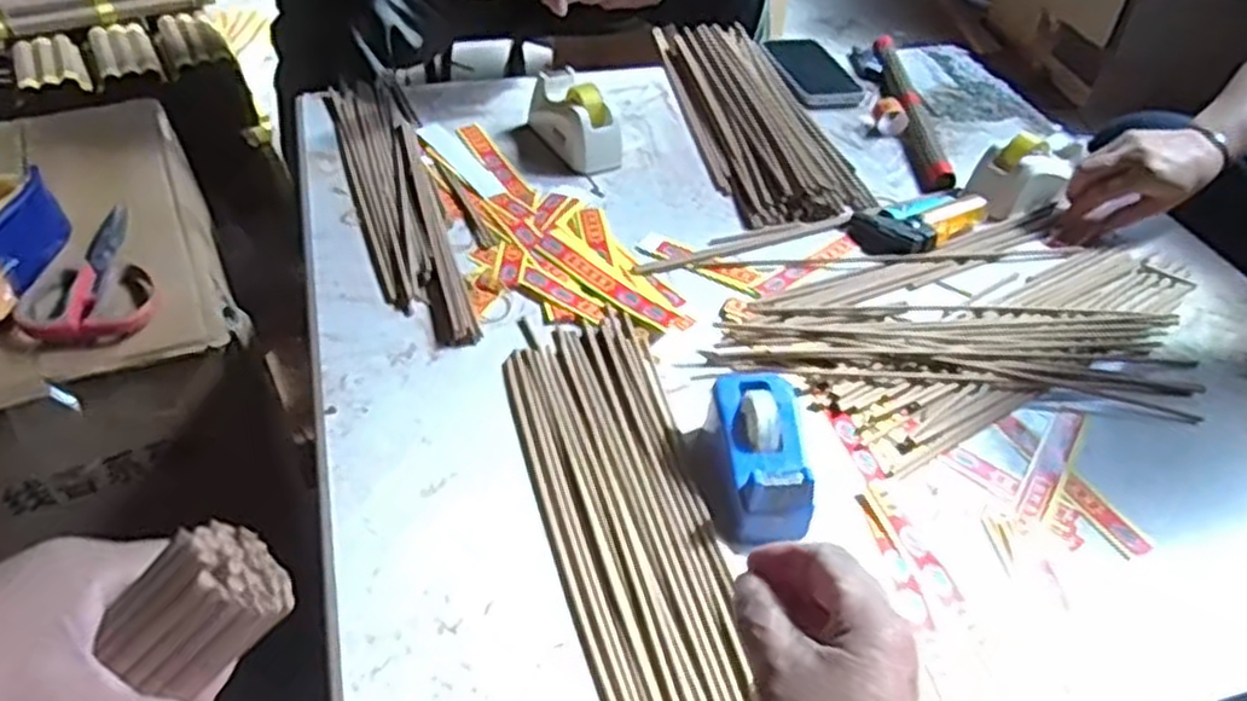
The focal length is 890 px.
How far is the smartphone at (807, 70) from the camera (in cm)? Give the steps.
Opposite edges: (777, 39), (846, 108)
Real span across the line of sight ~ 11.2 cm
Apparent span = sqrt((846 - 777)**2 + (108 - 39)**2) = 98 px
Depth = focal length * real span / apparent span = 890 * 11.2 / 98 = 101.7 cm
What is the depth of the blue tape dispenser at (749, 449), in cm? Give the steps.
Opposite edges: (737, 373), (768, 544)
Real span across the line of sight ~ 11.0 cm
Apparent span = sqrt((768 - 737)**2 + (544 - 373)**2) = 174 px
Depth = focal length * real span / apparent span = 890 * 11.0 / 174 = 56.3 cm
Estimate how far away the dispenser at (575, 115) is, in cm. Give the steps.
Opposite edges: (536, 80), (621, 165)
Real span across the line of sight ~ 11.7 cm
Apparent span = sqrt((621 - 536)**2 + (165 - 80)**2) = 120 px
Depth = focal length * real span / apparent span = 890 * 11.7 / 120 = 86.8 cm
